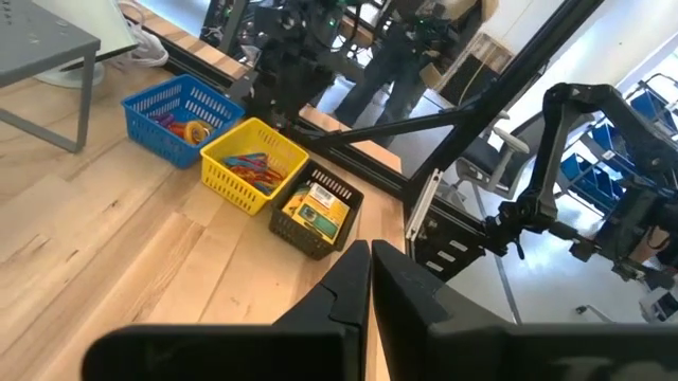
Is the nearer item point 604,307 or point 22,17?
point 22,17

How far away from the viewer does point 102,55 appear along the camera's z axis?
449 millimetres

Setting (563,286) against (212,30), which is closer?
(212,30)

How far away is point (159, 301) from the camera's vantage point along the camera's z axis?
1.146ft

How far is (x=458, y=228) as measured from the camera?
776mm

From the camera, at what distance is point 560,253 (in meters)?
3.486

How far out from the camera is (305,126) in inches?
28.79

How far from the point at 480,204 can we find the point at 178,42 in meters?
2.986

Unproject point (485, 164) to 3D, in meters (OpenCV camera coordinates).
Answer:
(0.971, -0.198, 2.298)

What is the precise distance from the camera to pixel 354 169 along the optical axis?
0.724 meters

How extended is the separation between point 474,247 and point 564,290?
2741 mm

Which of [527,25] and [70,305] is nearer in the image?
[70,305]

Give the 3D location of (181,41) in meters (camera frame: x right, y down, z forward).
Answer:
(-0.344, -0.328, 0.734)

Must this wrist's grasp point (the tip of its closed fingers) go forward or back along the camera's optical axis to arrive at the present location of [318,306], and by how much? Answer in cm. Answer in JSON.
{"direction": "back", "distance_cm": 4.6}

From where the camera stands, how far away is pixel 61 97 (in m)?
0.465

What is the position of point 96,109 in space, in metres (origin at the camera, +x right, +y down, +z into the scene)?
(-0.347, -0.120, 0.482)

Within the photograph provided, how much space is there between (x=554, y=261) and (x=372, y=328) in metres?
3.445

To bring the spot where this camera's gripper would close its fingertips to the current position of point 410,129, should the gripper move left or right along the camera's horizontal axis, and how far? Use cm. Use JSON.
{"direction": "right", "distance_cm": 12.1}

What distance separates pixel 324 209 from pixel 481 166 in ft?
6.731

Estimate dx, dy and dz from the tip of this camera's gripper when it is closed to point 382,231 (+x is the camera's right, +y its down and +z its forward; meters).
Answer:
(0.067, 0.050, 0.527)

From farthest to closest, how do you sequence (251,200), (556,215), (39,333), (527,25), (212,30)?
(527,25)
(212,30)
(556,215)
(251,200)
(39,333)

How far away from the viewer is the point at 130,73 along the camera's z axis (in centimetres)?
57.5

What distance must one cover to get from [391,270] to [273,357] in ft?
0.165

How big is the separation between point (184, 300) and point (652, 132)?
809 mm

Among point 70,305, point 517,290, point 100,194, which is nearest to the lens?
point 70,305

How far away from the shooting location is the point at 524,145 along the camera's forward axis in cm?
210.4

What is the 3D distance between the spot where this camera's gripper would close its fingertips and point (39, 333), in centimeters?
32.8
